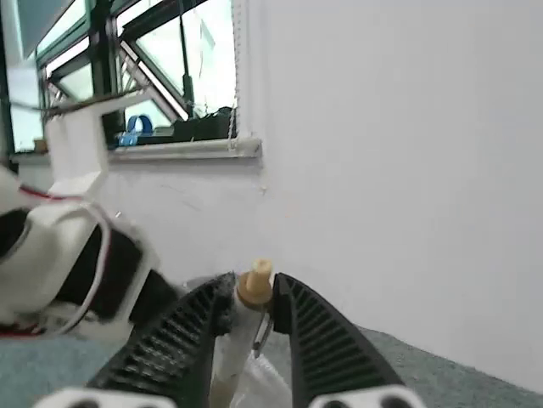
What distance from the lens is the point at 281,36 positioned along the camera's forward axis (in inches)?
22.88

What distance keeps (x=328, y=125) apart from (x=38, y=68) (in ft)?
5.750

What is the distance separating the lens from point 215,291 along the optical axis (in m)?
0.116

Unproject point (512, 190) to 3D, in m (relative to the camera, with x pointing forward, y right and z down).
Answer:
(0.391, 0.237, -0.014)

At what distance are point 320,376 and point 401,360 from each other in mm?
382

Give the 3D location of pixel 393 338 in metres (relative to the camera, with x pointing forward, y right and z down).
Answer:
(0.470, 0.139, 0.164)

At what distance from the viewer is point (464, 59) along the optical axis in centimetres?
40.7

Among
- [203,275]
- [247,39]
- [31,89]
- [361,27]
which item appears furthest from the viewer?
[31,89]

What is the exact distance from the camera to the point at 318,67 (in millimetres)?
539

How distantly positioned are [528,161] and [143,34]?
108.6 cm

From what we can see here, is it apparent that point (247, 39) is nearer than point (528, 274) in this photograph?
No

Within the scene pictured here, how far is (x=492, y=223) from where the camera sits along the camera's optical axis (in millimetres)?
408

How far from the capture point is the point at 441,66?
424 millimetres

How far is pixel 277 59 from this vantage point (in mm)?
593

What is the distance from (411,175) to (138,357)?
42.8 centimetres

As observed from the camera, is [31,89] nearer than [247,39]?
No

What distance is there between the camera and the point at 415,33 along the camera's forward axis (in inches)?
17.30

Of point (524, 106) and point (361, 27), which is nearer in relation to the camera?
point (524, 106)

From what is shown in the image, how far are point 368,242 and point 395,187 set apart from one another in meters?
0.085

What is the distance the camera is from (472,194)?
16.48 inches

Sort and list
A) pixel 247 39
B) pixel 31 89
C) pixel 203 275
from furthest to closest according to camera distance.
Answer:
1. pixel 31 89
2. pixel 203 275
3. pixel 247 39

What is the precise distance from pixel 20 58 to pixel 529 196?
2047 mm

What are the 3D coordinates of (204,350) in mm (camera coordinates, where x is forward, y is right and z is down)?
(95, -18, 36)
